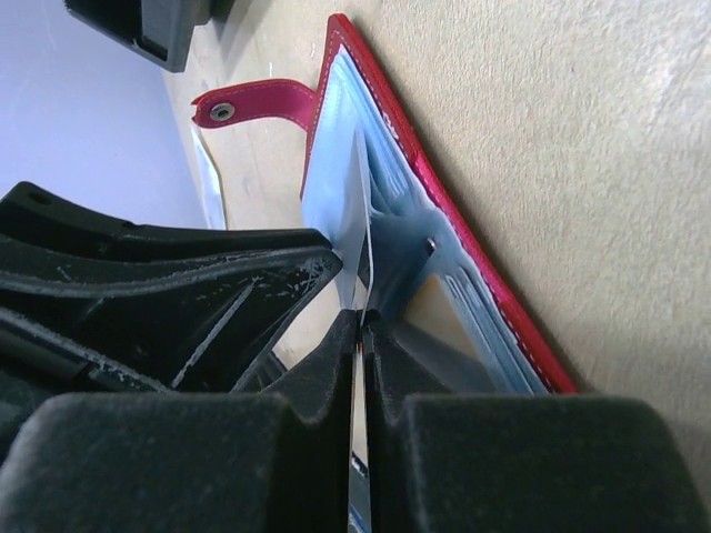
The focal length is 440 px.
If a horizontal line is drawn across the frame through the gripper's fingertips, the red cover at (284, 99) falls above it.
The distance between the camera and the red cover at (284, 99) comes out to 16.8 cm.
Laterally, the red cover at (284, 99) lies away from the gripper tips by 2.9 cm to the left.
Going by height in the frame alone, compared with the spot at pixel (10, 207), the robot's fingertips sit lower.
